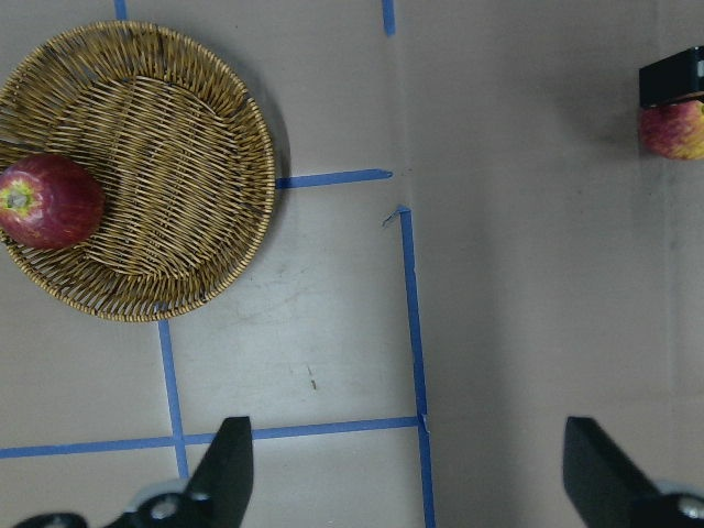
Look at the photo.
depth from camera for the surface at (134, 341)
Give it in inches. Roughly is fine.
19 in
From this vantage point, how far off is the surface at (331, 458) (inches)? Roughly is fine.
20 in
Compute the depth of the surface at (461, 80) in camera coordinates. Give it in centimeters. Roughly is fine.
46 cm
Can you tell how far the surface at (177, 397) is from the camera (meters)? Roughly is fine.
0.50 m
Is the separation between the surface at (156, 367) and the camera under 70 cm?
Yes
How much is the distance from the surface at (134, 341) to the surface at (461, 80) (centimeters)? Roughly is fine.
39 cm
